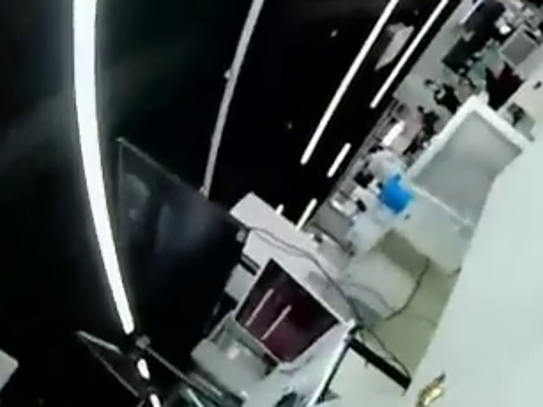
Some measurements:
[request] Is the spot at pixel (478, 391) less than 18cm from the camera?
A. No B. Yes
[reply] A. No
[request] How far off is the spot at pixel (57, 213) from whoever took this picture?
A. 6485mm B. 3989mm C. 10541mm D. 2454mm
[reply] D. 2454mm
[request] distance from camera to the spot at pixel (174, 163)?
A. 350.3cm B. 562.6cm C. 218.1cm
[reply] A. 350.3cm
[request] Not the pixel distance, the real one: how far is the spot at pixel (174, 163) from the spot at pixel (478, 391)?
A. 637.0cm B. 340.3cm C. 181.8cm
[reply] B. 340.3cm
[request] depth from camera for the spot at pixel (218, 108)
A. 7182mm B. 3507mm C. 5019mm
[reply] B. 3507mm
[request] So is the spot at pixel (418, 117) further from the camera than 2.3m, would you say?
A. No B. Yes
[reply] B. Yes
